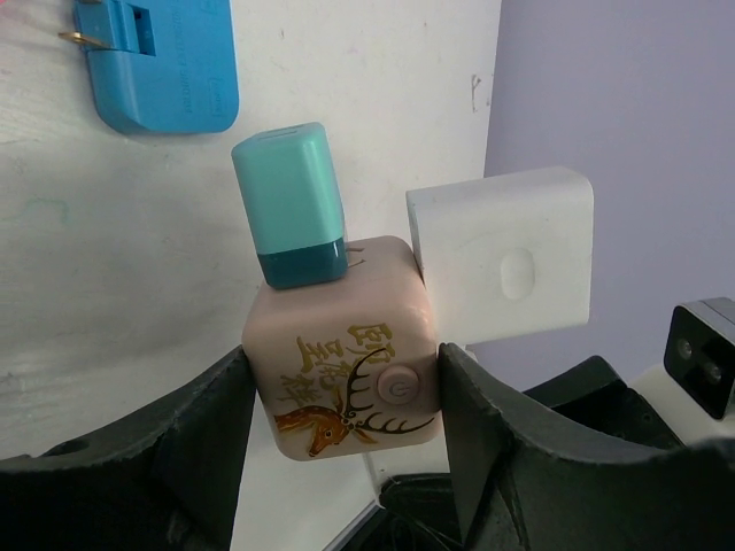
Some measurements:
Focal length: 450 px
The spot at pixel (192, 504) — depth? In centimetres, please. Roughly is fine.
9 centimetres
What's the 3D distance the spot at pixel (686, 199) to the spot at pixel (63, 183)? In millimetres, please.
681 millimetres
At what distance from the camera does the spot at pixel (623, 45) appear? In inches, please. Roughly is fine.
24 inches
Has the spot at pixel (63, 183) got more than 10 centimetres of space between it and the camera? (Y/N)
Y
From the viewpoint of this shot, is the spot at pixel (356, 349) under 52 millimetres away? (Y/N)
N
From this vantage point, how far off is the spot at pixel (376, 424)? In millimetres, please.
136 millimetres
